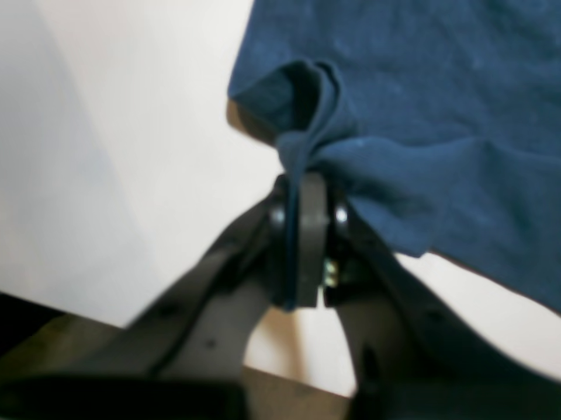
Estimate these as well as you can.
What's nearer the camera in this picture, the spot at pixel (34, 149) or the spot at pixel (462, 162)? -> The spot at pixel (462, 162).
Report the depth value at the spot at pixel (212, 305). -> 2.6 inches.
How far does the camera sit from the spot at pixel (84, 33)? -> 6.7 inches.
Which of the spot at pixel (135, 101) and the spot at pixel (450, 108) is at the front, depth-wise? -> The spot at pixel (450, 108).
Let me check the distance from the spot at pixel (135, 101) to the spot at pixel (84, 33). -> 1.7 inches.
How far does the spot at pixel (74, 302) lie from the point of view of this shot? -> 7.4 inches.
Please estimate how far the spot at pixel (450, 108) lies from the spot at pixel (74, 302). -> 9.0 inches.
